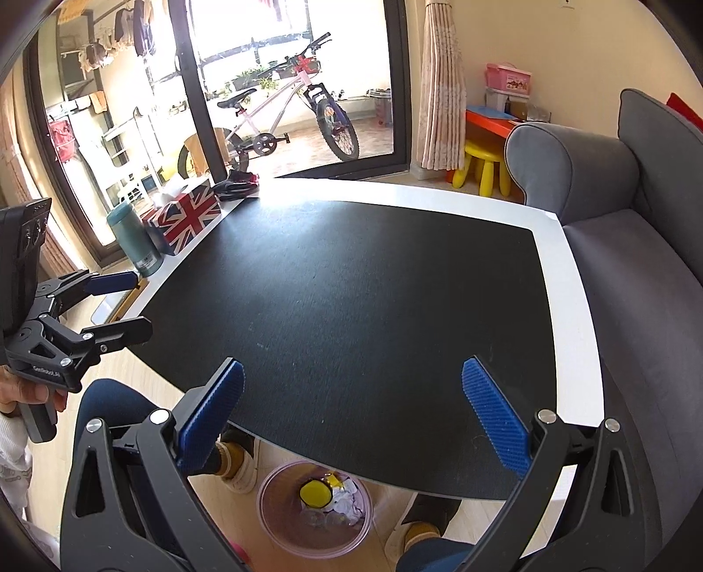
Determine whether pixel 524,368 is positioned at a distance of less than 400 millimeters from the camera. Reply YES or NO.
YES

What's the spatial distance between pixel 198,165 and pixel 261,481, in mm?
1684

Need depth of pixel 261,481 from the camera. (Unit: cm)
54.5

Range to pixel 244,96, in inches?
49.8

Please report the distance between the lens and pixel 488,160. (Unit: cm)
112.6

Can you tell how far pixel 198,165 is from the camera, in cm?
138.4

